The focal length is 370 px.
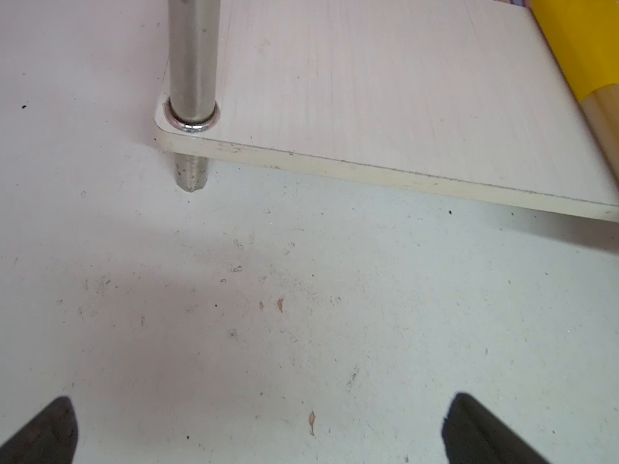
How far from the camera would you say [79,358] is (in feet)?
0.635

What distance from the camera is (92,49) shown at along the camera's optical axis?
28.2 centimetres

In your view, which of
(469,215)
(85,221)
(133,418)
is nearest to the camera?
(133,418)

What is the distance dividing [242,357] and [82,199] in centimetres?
14.3

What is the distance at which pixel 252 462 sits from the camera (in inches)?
7.92

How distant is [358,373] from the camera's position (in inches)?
9.38

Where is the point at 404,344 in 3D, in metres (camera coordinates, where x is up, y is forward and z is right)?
(-0.067, 0.255, 0.059)

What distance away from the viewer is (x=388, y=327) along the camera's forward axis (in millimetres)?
257

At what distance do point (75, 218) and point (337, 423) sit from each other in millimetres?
199

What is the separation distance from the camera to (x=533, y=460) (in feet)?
0.263

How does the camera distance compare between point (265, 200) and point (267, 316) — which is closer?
point (267, 316)

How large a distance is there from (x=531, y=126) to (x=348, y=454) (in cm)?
23.8

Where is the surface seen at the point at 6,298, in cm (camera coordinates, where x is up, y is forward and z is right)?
(-3.6, 19.3, -17.3)

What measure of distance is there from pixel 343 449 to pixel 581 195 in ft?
0.687

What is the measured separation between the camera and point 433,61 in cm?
28.7

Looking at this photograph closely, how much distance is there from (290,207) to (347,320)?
83mm

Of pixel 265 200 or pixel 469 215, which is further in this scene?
pixel 469 215

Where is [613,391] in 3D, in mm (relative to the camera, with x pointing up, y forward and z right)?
(-98, 287, 200)

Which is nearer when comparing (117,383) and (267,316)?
(117,383)

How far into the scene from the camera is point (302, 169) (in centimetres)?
22.4

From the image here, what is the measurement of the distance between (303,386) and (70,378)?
0.130m

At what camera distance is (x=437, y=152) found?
0.803ft

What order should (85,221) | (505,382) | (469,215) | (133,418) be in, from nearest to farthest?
(133,418) → (85,221) → (505,382) → (469,215)
